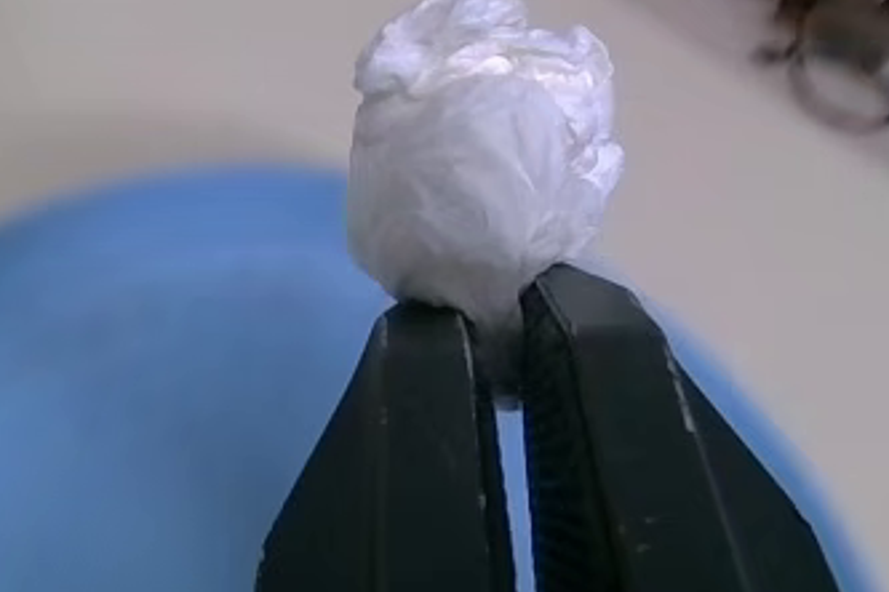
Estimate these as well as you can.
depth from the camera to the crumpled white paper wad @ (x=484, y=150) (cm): 9
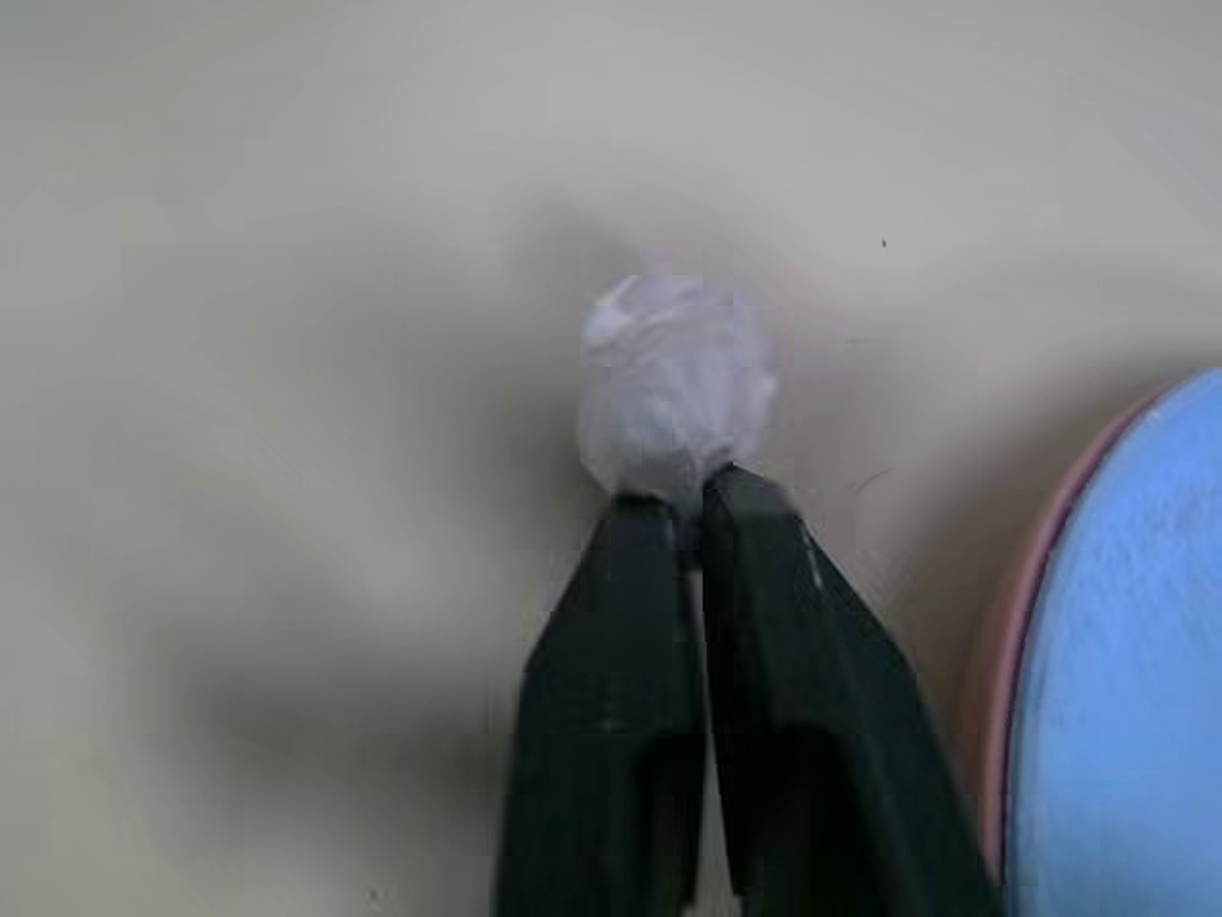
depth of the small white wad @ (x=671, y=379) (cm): 9
